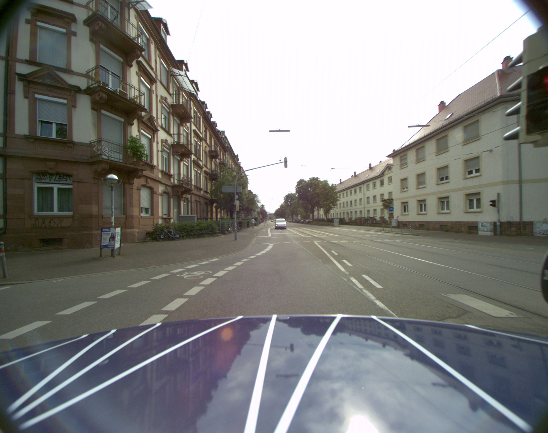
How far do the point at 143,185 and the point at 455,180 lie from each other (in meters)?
26.2

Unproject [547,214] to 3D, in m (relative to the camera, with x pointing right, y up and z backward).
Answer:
(19.37, 0.30, -13.70)

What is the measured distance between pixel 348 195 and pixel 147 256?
179ft

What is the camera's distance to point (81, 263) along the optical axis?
748 cm

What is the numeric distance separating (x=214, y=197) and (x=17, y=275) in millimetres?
25666

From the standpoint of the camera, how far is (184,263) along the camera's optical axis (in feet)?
25.9

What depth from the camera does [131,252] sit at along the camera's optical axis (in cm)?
985

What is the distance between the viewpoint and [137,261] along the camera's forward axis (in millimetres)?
8132

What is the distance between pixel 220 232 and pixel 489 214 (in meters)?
23.0

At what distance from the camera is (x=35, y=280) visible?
570cm

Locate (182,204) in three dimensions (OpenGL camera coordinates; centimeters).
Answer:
(-930, 141, -1944)

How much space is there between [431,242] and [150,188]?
64.3 ft

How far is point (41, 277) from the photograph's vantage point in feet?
19.4

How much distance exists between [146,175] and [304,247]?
38.1ft

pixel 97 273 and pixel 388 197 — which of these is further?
pixel 388 197

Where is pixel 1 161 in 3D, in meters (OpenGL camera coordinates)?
(-12.43, 2.59, -8.74)

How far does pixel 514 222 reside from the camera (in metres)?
14.2

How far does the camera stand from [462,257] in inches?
312

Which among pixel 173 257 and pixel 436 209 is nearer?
pixel 173 257

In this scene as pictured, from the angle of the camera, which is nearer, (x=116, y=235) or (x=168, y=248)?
(x=116, y=235)

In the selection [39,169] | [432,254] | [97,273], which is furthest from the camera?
[39,169]

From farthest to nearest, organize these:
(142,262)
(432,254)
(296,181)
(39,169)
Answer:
(296,181), (39,169), (432,254), (142,262)

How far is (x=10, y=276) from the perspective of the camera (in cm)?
587
